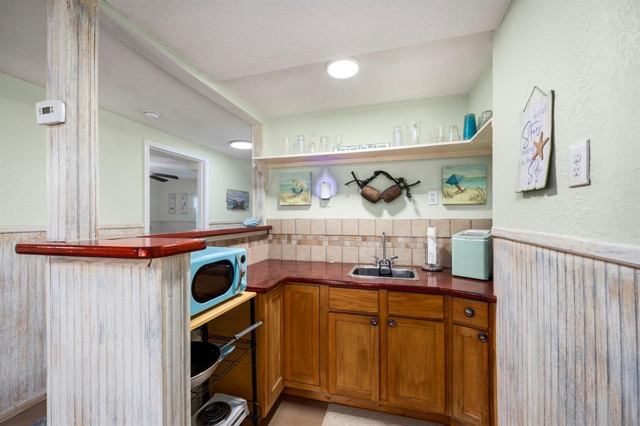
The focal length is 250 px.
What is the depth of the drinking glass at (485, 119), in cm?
166.9
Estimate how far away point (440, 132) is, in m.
2.05
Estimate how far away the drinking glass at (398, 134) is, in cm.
216.2
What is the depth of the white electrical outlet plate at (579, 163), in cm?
77.4
